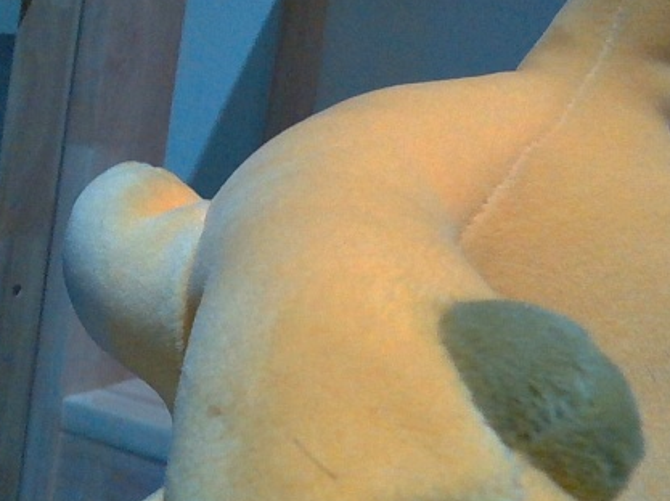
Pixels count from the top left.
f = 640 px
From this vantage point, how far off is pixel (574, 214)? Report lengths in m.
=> About 0.127 m
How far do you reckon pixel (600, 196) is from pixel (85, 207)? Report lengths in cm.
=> About 11.3 cm
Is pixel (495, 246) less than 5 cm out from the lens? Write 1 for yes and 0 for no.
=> 0
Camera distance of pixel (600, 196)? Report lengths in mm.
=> About 131 mm
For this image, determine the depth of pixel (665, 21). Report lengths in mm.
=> About 155 mm
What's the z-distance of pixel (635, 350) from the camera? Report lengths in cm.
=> About 12.2 cm
